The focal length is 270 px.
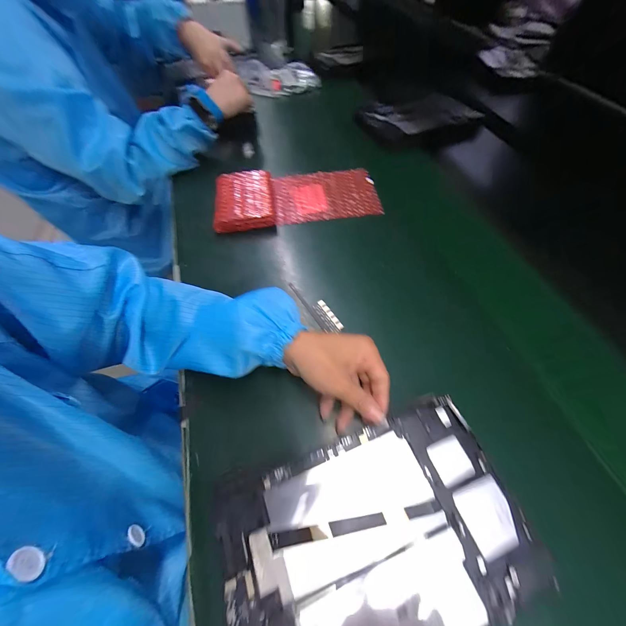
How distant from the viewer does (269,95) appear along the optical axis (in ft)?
2.329

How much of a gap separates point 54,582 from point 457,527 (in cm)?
28.7

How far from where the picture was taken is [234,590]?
0.204 metres

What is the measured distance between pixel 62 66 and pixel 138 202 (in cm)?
19.9

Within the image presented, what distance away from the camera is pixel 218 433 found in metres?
0.311

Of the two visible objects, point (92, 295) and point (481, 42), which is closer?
point (92, 295)

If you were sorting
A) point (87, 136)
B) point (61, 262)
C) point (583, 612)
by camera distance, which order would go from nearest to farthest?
point (61, 262)
point (583, 612)
point (87, 136)

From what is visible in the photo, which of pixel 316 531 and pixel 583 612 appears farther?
pixel 583 612

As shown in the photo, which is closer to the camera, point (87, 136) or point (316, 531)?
point (316, 531)

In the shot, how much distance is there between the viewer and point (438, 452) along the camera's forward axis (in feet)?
0.814

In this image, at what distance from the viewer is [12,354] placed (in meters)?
0.205

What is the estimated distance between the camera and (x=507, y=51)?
0.959 metres

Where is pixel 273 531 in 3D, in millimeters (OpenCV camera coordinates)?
(-33, 180, 221)

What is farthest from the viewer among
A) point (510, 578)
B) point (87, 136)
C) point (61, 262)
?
point (87, 136)

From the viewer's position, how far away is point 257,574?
0.210m

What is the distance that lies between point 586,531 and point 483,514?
25.3 centimetres

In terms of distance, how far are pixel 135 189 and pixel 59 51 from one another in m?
0.203

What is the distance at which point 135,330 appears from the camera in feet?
0.947

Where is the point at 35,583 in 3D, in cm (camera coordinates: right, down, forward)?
(-16.6, 16.2, 16.0)

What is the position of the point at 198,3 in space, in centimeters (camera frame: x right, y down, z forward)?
(-43.7, -118.1, 102.3)

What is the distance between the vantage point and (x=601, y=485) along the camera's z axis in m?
0.345

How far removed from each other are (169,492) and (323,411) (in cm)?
21.0

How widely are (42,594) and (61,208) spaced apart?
0.692 m
